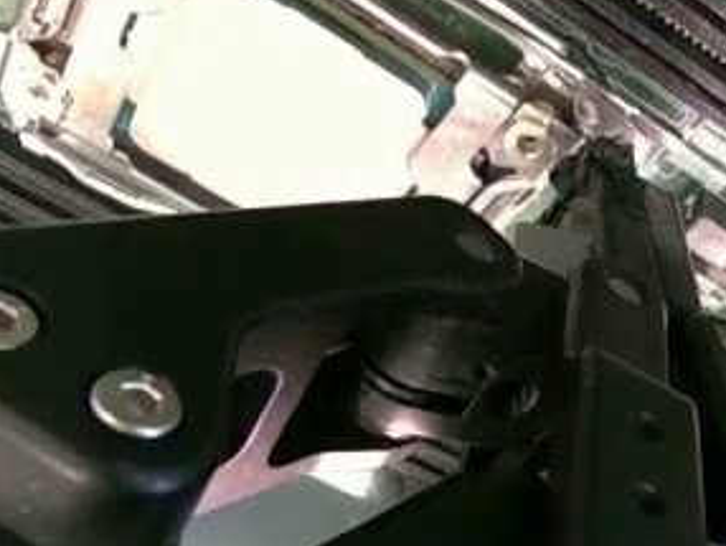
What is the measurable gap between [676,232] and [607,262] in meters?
0.025

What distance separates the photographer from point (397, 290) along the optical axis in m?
0.104

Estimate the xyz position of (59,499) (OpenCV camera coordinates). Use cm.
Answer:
(-2.1, 1.6, 7.5)

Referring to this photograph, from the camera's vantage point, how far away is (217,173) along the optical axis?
178 millimetres

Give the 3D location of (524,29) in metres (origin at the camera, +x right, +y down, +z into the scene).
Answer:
(0.024, -0.036, 0.146)

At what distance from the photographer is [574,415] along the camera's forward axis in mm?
89

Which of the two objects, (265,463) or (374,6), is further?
(374,6)

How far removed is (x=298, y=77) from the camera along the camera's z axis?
0.158m

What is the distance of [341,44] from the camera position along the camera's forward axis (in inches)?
5.94

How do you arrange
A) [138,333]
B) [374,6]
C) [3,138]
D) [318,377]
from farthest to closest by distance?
[3,138] → [374,6] → [318,377] → [138,333]

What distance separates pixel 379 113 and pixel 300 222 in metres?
0.056

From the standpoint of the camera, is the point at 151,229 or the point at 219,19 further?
the point at 219,19

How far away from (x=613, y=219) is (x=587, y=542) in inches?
2.69

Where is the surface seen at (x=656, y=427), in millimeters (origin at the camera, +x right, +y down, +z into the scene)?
(27, 14, 90)

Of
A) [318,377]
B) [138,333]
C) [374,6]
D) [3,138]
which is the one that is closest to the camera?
[138,333]

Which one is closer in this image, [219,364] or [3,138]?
[219,364]

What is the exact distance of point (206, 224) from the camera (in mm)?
101

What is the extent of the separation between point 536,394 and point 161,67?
91mm

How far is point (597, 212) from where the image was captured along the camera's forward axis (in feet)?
0.446

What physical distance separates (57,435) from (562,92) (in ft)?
0.330

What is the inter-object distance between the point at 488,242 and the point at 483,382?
0.016 meters

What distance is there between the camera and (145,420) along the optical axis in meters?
0.078

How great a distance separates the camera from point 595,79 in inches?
5.82
